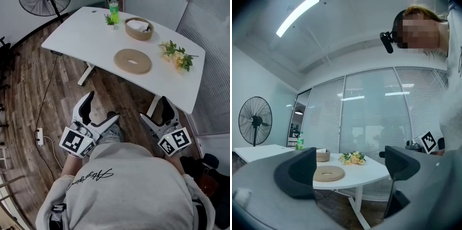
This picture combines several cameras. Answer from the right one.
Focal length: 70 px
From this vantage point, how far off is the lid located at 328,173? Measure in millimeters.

329 mm.

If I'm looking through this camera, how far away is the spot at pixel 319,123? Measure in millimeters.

1384 mm.

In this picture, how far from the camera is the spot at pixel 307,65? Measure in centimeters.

209.3 cm.

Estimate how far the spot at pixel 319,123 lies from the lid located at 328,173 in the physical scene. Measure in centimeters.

116.9 cm.

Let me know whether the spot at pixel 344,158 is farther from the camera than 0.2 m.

Yep.

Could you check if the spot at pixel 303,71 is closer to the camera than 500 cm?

Yep.

